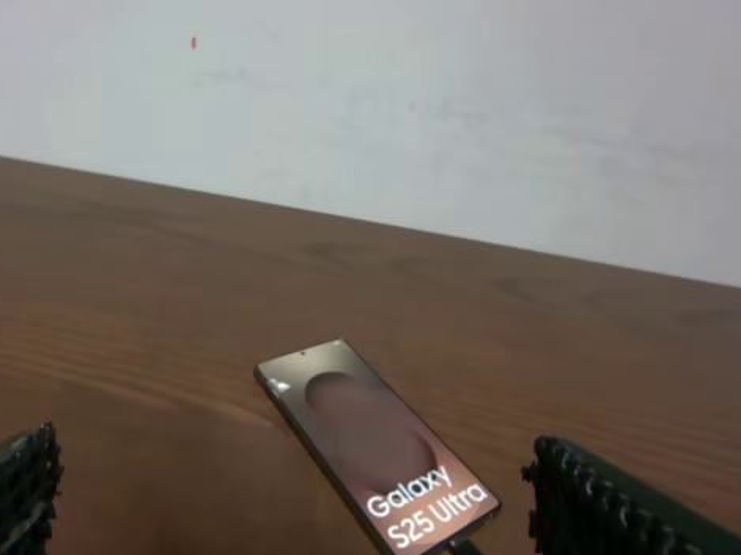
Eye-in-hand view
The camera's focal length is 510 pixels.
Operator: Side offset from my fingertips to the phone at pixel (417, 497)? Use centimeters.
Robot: right: 6.2 cm
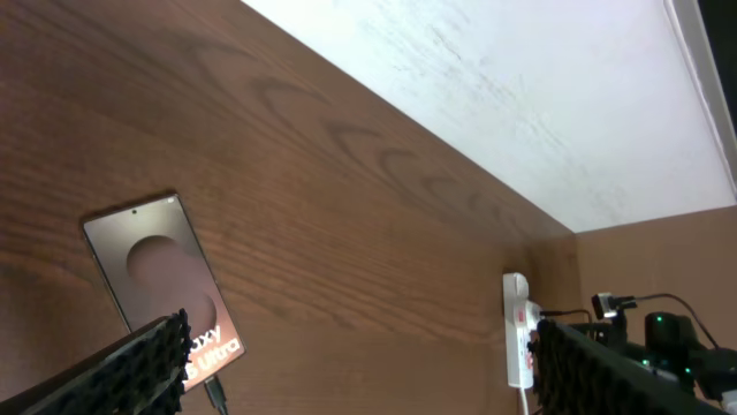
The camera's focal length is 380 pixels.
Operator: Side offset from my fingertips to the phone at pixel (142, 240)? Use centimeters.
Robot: left: 19.4 cm
